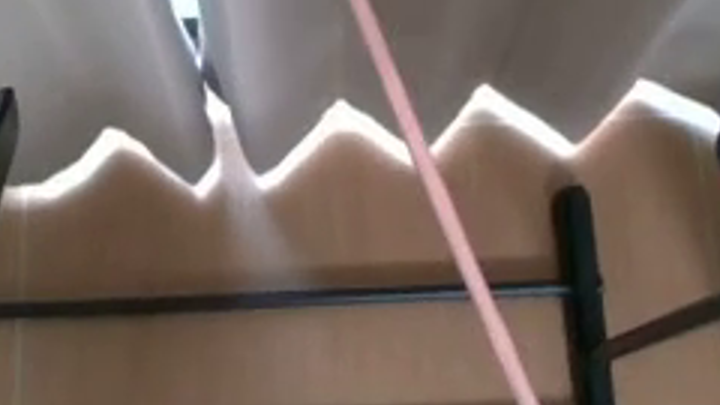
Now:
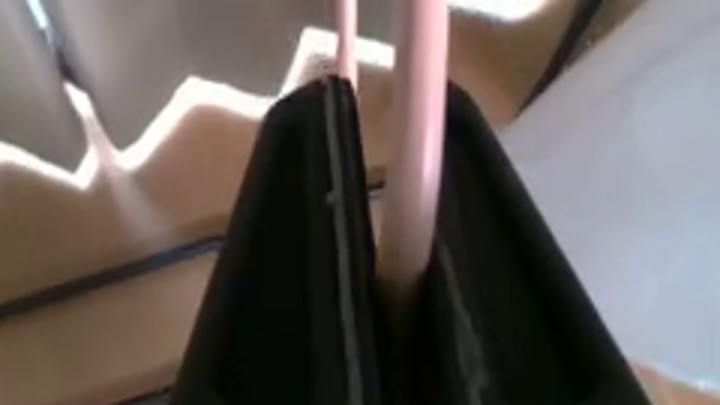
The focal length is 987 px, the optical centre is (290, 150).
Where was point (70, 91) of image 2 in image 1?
[208, 98]
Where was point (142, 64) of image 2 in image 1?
[302, 92]
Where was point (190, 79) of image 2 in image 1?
[337, 105]
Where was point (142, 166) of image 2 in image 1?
[274, 190]
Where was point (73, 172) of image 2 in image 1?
[195, 179]
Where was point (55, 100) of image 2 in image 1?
[187, 103]
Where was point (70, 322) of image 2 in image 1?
[152, 335]
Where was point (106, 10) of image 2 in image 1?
[269, 38]
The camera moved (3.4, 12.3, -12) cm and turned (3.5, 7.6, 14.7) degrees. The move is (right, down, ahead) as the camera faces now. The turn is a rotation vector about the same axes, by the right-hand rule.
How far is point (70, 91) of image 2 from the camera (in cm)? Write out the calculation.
Match in image 1: (208, 98)
Lens distortion: small
Without the rotation = (208, 98) rotated by (-3.5, -7.6, -14.7) degrees = (72, 197)
Disparity in y = 197 − 91 = 106 px
Pixels from centre = 197 − 150 = 47 px
Depth = (focal length × move down − pixels from centre × move ahead) / disparity = (987 × 12.3 − 47 × (-12)) / 106 = (12140.1 − (-564)) / 106 = 12704.1 / 106 = 119.9 cm
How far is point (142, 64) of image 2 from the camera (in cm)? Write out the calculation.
Match in image 1: (302, 92)
Lens distortion: small
Without the rotation = (302, 92) rotated by (-3.5, -7.6, -14.7) degrees = (164, 167)
Disparity in y = 167 − 64 = 103 px
Pixels from centre = 167 − 150 = 17 px
Depth = (focal length × move down − pixels from centre × move ahead) / disparity = (987 × 12.3 − 17 × (-12)) / 103 = (12140.1 − (-204)) / 103 = 12344.1 / 103 = 119.8 cm
